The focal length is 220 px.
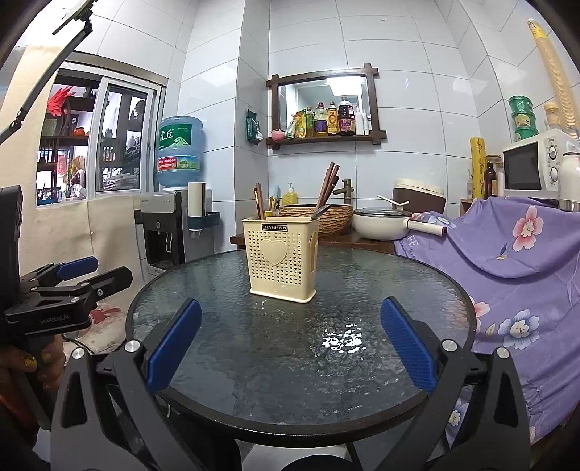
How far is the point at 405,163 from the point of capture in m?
1.180

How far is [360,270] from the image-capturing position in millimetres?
590

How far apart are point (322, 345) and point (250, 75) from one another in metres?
1.497

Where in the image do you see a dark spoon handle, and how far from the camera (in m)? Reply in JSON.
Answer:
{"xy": [321, 211], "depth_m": 0.420}

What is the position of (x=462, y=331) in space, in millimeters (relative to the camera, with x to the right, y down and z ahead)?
(276, 156, 252)

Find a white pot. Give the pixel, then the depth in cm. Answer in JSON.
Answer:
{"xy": [379, 222], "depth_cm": 87.5}

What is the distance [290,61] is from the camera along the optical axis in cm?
128.8

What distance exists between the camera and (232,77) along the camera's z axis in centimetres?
104.4

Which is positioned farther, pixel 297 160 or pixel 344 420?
pixel 297 160

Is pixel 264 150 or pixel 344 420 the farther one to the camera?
pixel 264 150

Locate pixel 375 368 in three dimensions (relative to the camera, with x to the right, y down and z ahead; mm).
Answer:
(105, 165, 222)

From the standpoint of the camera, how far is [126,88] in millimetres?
837

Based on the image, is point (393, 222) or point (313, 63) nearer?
point (393, 222)

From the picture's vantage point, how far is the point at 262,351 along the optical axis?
10.61 inches

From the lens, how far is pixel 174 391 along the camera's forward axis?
0.174 metres

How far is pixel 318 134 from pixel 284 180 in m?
0.388

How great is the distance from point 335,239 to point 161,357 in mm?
949

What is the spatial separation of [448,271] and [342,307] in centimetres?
52.8

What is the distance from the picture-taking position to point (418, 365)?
0.226ft
